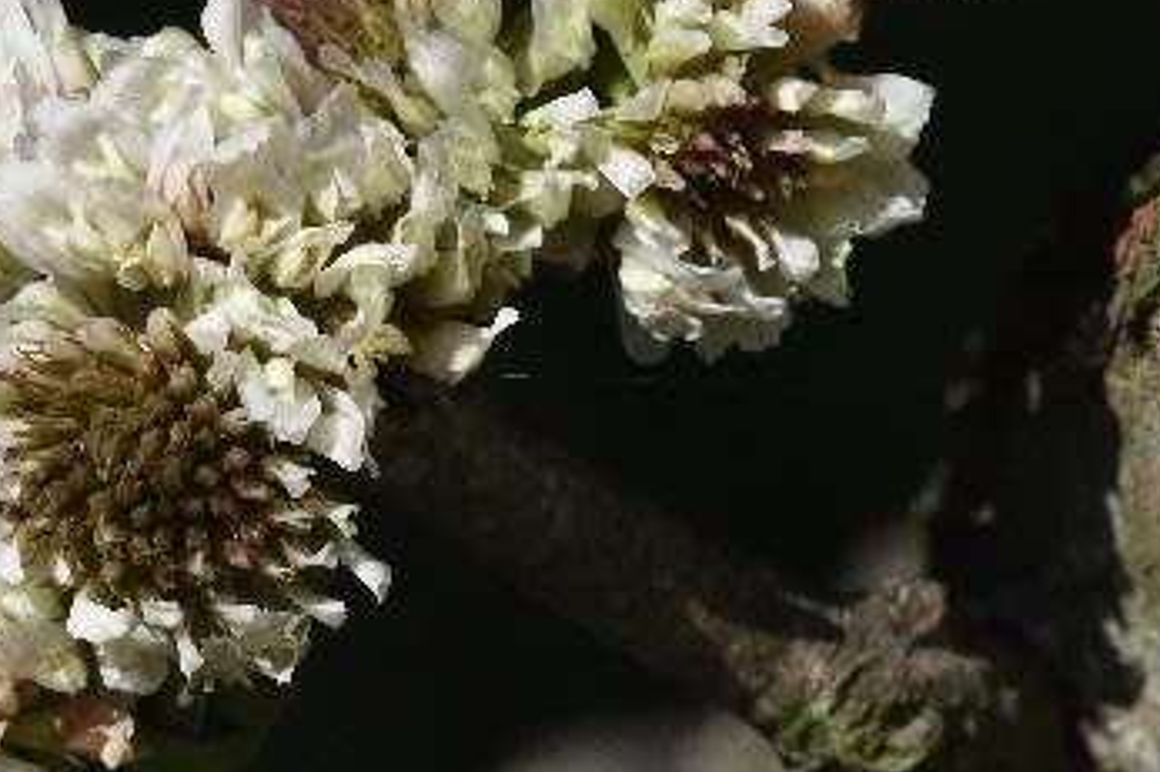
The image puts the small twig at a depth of 0.216 meters.
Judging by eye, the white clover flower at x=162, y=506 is 0.194 meters from the camera.
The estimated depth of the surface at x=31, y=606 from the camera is 0.197 meters.
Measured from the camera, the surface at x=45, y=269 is 0.197 meters away.
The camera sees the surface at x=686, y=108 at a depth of 0.198 meters.
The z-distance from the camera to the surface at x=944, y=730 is 0.218 meters.
